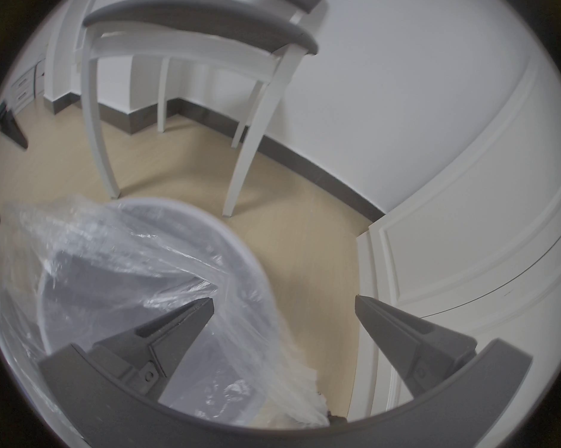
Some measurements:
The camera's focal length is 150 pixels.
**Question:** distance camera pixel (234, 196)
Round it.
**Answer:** Around 15 in.

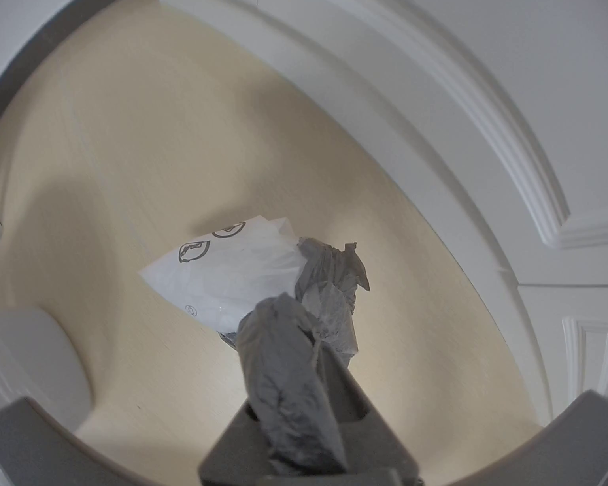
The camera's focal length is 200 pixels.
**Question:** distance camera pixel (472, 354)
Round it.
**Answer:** Around 10 in.

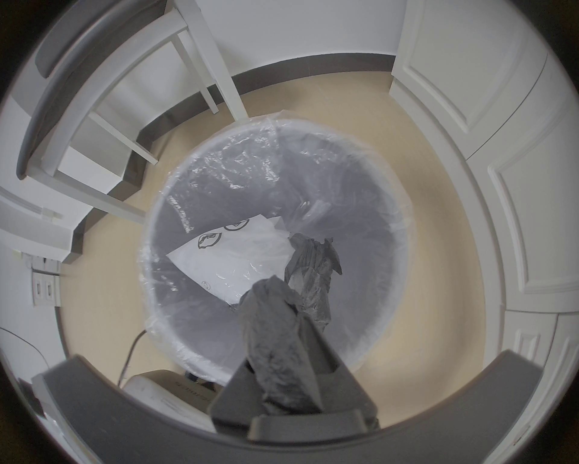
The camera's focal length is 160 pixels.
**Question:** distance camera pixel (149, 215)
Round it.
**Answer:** Around 5 in.

